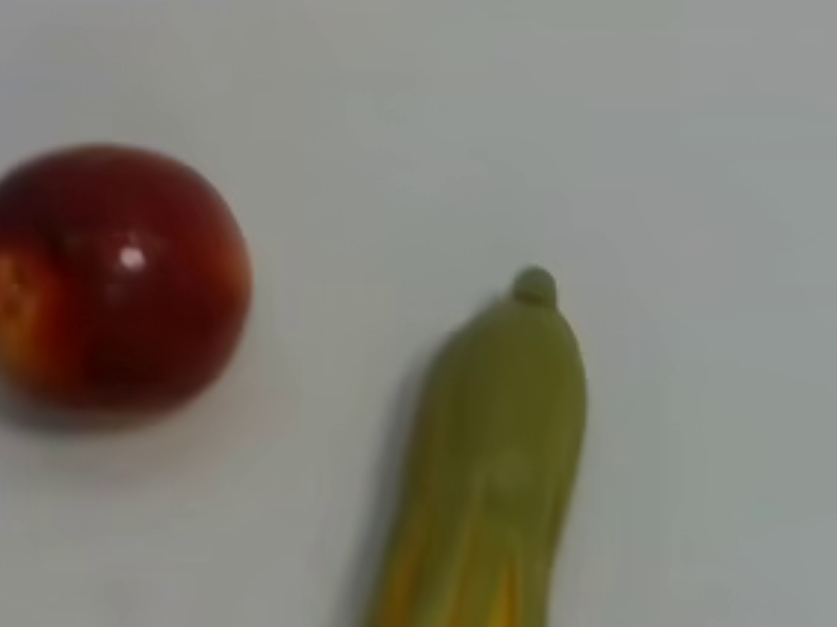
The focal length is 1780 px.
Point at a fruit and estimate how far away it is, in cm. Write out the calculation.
Position in the image: (104, 276)
Opposite edges: (104, 146), (104, 409)
Span in pixels = 409 - 146 = 263 px
Real span ≈ 7.2 cm
Distance from the camera = focal length * real span / span in pixels = 1780 * 7.2 / 263 = 48.7 cm
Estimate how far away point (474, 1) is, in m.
0.633
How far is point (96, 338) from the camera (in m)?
0.480
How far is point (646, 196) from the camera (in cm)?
59.2
